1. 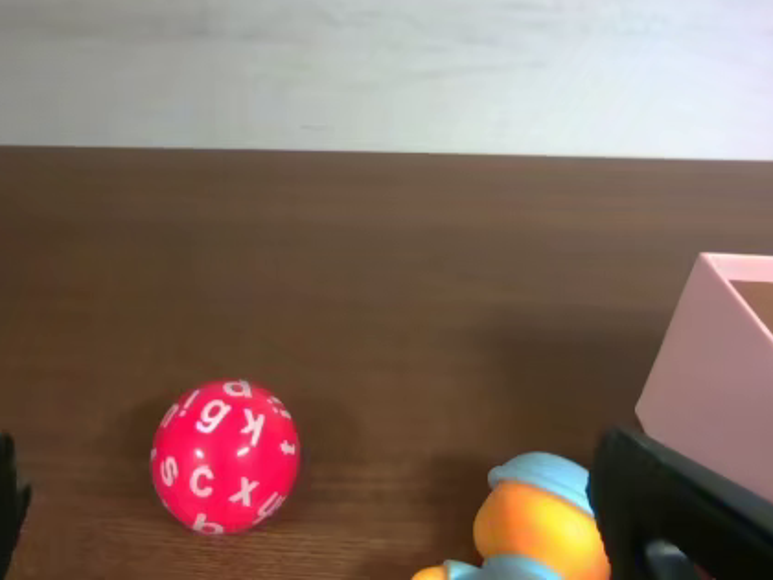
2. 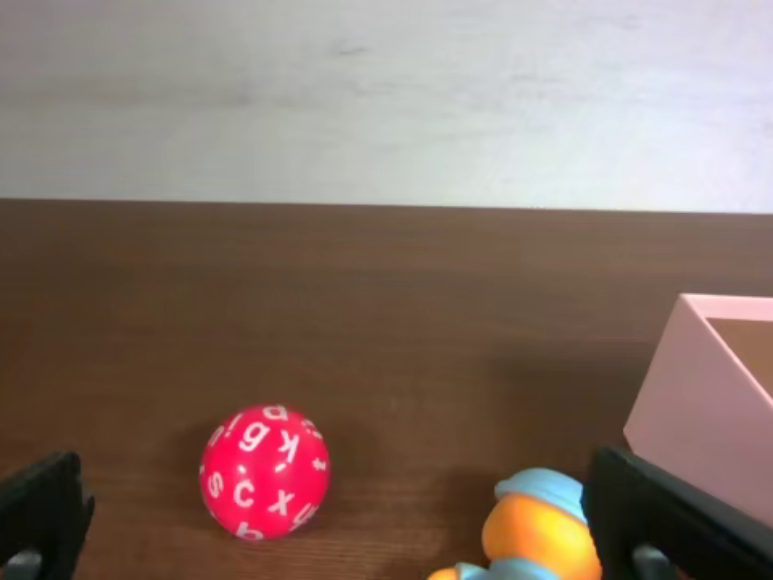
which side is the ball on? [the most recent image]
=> Left
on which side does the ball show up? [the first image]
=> Left
